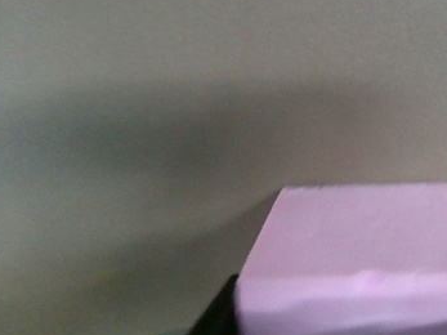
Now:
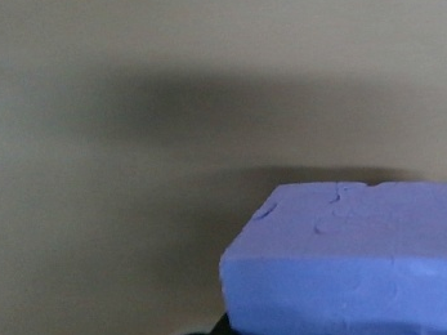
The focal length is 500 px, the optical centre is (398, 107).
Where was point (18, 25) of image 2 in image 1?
out of view
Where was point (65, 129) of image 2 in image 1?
out of view
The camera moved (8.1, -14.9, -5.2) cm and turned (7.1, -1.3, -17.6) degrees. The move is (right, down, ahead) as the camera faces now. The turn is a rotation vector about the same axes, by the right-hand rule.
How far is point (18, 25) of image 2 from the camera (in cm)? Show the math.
Match in image 1: out of view, so can't triangulate
Depth by eye ≈ 20.5 cm
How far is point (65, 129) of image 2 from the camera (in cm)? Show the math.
Match in image 1: out of view, so can't triangulate
Depth by eye ≈ 20.9 cm
